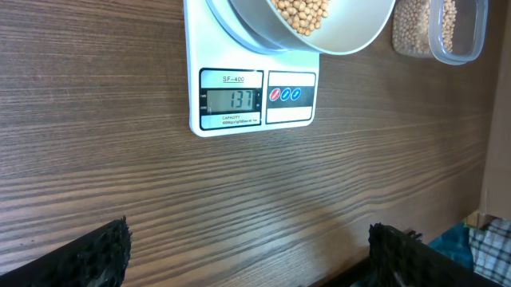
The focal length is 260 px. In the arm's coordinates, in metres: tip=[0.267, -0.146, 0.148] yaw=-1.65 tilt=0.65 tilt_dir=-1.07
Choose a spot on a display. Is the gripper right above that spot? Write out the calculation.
Display: pixel (226, 100)
Where the gripper would land: (157, 162)
Error right in the image ≈ 0.059 m
Error up in the image ≈ 0.057 m
Image right, in the arm's axes = (cos(yaw), sin(yaw)) = (cos(-1.65), sin(-1.65)) = (-0.079, -0.997)
Image up, in the arm's axes = (-sin(yaw), cos(yaw)) = (0.997, -0.079)
Move = error right * image right + error up * image up = 0.059 * (-0.079, -0.997) + 0.057 * (0.997, -0.079) = (0.052, -0.063) m
Goal = tip + move = (0.267, -0.146) + (0.052, -0.063) = (0.319, -0.209) m
Distance to move = sqrt(0.052^2 + (-0.063)^2) = 0.082 m
Lined up (within 0.02 m)? 0.082 >= 0.02, so no
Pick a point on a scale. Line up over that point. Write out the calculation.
Scale: pixel (252, 79)
Where the gripper would land: (157, 162)
Error right in the image ≈ 0.086 m
Error up in the image ≈ 0.077 m
Image right, in the arm's axes = (cos(yaw), sin(yaw)) = (cos(-1.65), sin(-1.65)) = (-0.079, -0.997)
Image up, in the arm's axes = (-sin(yaw), cos(yaw)) = (0.997, -0.079)
Move = error right * image right + error up * image up = 0.086 * (-0.079, -0.997) + 0.077 * (0.997, -0.079) = (0.070, -0.092) m
Goal = tip + move = (0.267, -0.146) + (0.070, -0.092) = (0.337, -0.238) m
Distance to move = sqrt(0.070^2 + (-0.092)^2) = 0.116 m
Already lined up (within 0.02 m)? 0.116 >= 0.02, so no
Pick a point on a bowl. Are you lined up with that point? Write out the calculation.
Bowl: pixel (354, 23)
Where the gripper would land: (157, 162)
Error right in the image ≈ 0.158 m
Error up in the image ≈ 0.127 m
Image right, in the arm's axes = (cos(yaw), sin(yaw)) = (cos(-1.65), sin(-1.65)) = (-0.079, -0.997)
Image up, in the arm's axes = (-sin(yaw), cos(yaw)) = (0.997, -0.079)
Move = error right * image right + error up * image up = 0.158 * (-0.079, -0.997) + 0.127 * (0.997, -0.079) = (0.114, -0.168) m
Goal = tip + move = (0.267, -0.146) + (0.114, -0.168) = (0.381, -0.314) m
Distance to move = sqrt(0.114^2 + (-0.168)^2) = 0.203 m
Lined up (within 0.02 m)? 0.203 >= 0.02, so no
